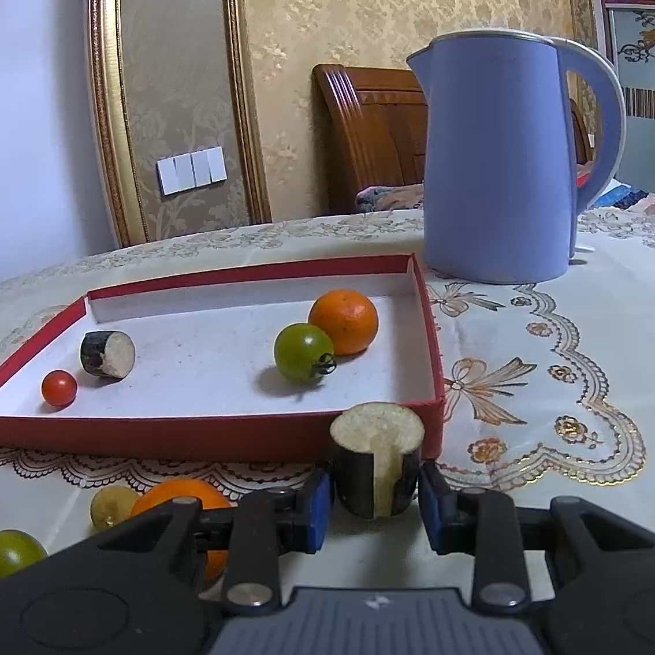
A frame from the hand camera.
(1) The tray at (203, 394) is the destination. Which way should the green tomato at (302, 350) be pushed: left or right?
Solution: Left
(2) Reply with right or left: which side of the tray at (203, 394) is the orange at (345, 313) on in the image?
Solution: Right
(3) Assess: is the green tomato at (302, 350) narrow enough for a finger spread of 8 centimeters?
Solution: Yes
